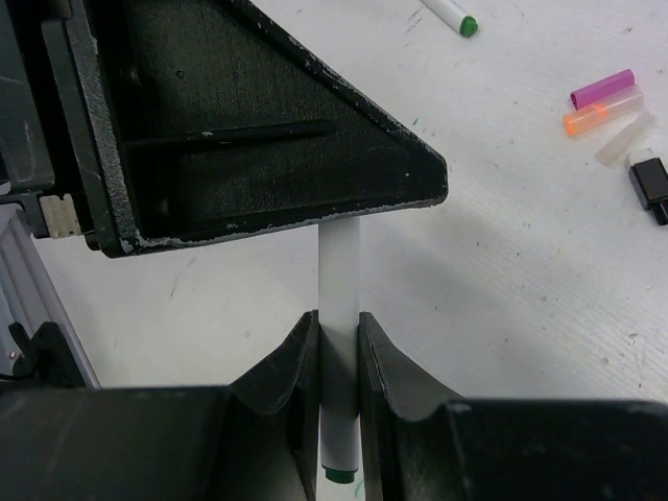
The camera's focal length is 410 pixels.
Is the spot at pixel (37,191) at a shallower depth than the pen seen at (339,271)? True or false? True
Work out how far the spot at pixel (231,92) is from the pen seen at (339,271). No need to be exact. 6 cm
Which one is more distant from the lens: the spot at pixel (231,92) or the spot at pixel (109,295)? The spot at pixel (109,295)
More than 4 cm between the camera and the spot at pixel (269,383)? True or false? True
